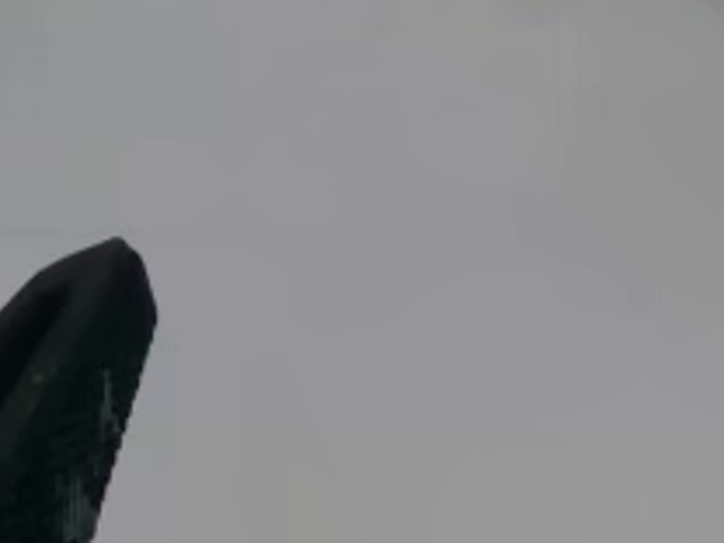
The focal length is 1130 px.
1. Give me the depth of the point at (708, 384). I need it in cm.
30.3 centimetres
2. the point at (158, 349) further than 60 centimetres from cam
Write 1 for yes and 0 for no.
0
3. Which is more close to camera, the point at (1, 109) or the point at (22, 252)?
The point at (22, 252)
